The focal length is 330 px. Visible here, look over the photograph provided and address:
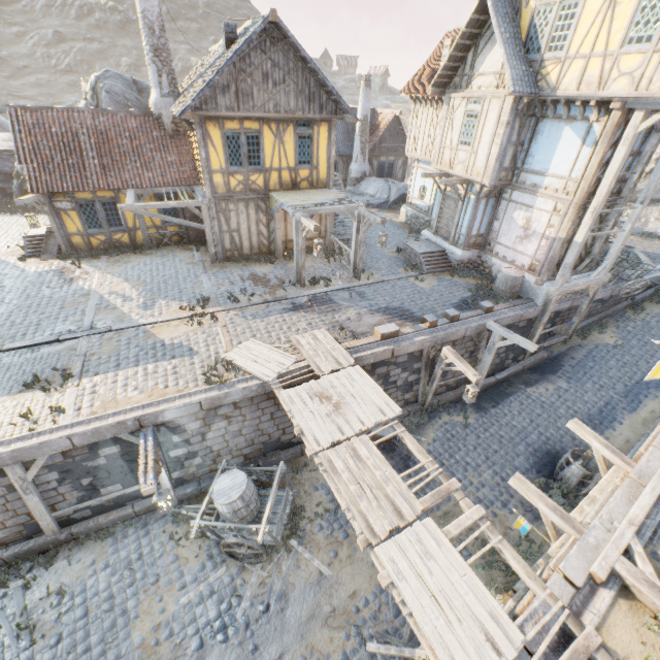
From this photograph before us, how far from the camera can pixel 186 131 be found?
1616 cm

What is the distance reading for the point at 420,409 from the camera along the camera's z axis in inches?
501

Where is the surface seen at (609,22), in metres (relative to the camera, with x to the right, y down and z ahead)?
(7.93, -8.72, 9.35)

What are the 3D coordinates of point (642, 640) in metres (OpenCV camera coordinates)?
(4.73, 4.70, 4.99)

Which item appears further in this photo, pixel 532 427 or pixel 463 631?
pixel 532 427

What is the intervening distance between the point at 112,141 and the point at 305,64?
9409mm

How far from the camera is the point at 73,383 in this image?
8938 mm

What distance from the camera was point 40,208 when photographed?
1387cm

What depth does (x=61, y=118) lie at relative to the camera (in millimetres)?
14305

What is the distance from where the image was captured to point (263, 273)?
49.0ft

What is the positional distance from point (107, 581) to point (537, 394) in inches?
610

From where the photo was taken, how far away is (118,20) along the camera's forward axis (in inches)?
2677

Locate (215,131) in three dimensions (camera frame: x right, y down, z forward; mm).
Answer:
(-4473, -7722, 12836)

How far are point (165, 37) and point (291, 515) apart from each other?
1967 centimetres

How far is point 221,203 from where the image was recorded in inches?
565

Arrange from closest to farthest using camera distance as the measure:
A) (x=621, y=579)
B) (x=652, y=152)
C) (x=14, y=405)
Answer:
(x=621, y=579), (x=14, y=405), (x=652, y=152)

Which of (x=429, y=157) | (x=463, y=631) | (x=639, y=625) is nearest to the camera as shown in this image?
(x=463, y=631)

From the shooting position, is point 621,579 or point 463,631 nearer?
point 463,631

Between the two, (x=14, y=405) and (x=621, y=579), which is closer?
(x=621, y=579)

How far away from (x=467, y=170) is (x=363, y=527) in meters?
14.4

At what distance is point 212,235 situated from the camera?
15.1 meters

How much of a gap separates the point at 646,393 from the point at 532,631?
42.0 feet

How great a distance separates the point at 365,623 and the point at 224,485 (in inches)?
180
